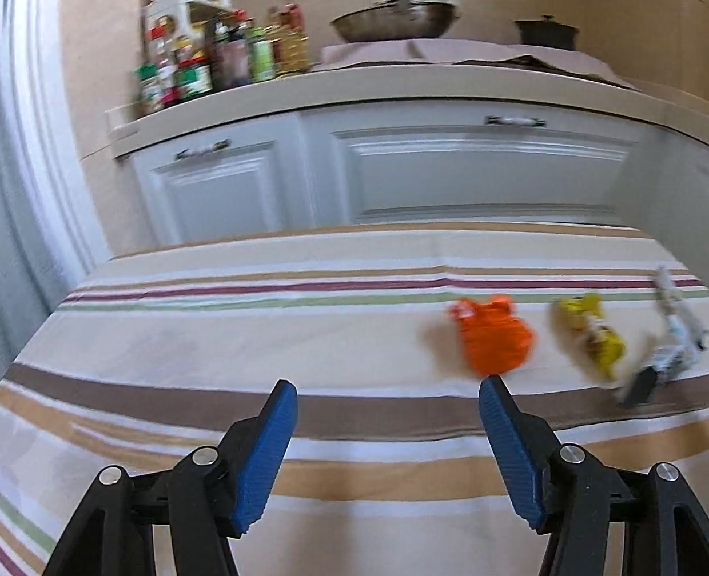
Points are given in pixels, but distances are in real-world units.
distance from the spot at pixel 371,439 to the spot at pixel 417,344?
Approximately 7.8 centimeters.

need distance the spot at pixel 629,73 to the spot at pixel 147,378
Approximately 129.3 centimeters.

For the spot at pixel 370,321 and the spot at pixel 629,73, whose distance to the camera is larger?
The spot at pixel 629,73.

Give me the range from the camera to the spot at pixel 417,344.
Approximately 23.1 centimeters.

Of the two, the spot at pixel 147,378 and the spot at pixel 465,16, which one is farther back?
The spot at pixel 465,16.

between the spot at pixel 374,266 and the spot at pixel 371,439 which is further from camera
The spot at pixel 374,266.

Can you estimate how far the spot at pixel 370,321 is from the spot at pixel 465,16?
Approximately 113.9 centimeters.

